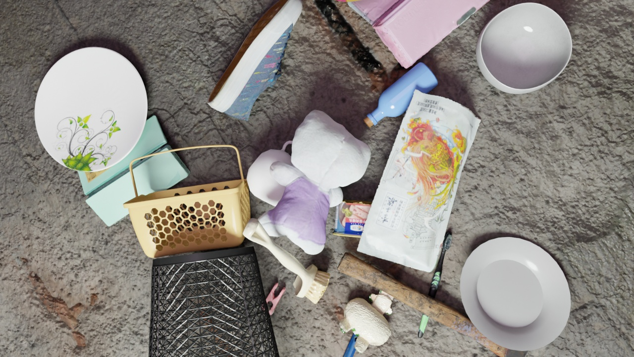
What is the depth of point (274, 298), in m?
0.789
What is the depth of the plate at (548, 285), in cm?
71.9
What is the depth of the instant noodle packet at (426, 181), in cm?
72.4
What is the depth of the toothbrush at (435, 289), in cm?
75.9
